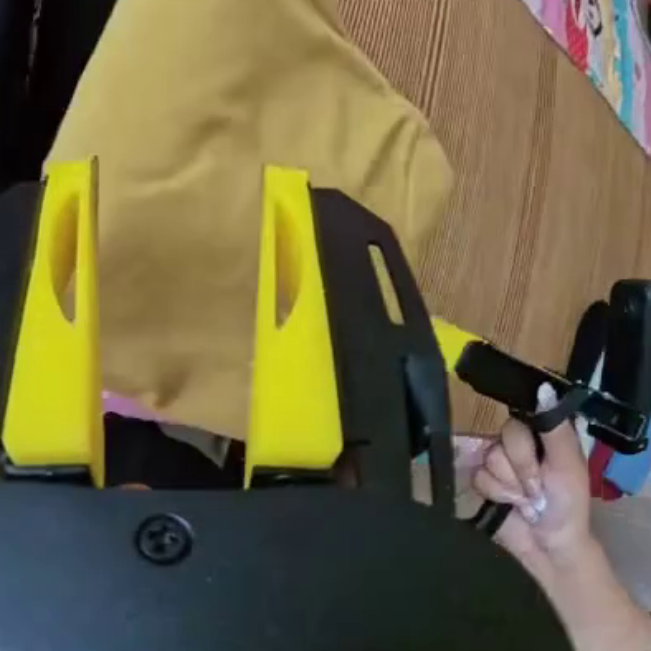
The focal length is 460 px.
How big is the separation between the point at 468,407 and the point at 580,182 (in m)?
0.553

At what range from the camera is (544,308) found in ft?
3.071

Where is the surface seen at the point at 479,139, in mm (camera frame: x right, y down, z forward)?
(271, -287, 732)

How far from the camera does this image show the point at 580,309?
1.035m

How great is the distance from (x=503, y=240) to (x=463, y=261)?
0.379 feet

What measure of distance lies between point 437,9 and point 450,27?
0.038 m

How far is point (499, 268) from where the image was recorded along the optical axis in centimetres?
81.9

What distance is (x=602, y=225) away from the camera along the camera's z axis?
3.446 feet

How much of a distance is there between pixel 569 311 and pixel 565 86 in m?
0.480

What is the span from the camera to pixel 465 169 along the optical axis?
71.8cm

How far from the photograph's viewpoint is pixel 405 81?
61.0 cm

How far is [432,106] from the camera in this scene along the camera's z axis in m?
0.645

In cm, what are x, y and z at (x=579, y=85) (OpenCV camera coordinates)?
(62.9, -49.0, 93.7)

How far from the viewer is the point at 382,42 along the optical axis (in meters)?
0.576

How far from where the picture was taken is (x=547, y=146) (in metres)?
0.869

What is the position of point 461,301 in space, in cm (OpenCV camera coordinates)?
(22.3, -3.0, 77.1)

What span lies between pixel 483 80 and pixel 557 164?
0.291 metres
